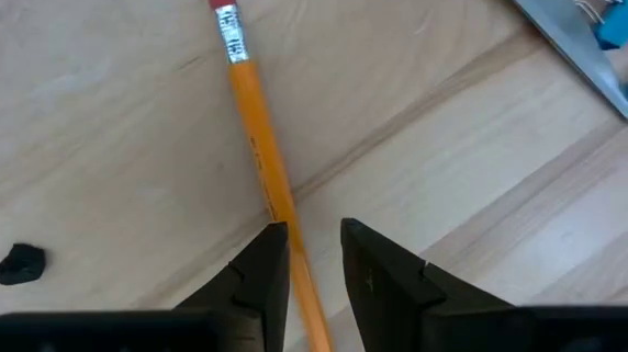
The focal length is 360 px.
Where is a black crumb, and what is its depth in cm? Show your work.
Position in the image: (20, 263)
Opposite edges: (20, 243), (20, 283)
Span in pixels = 283 - 243 = 40 px
Actual span: about 1.2 cm
Distance from the camera = focal length * actual span / span in pixels = 360 * 1.2 / 40 = 10.8 cm
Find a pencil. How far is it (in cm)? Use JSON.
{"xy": [260, 165], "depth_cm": 10.6}
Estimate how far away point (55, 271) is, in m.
0.110
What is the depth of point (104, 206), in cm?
10.7
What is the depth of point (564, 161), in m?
0.126
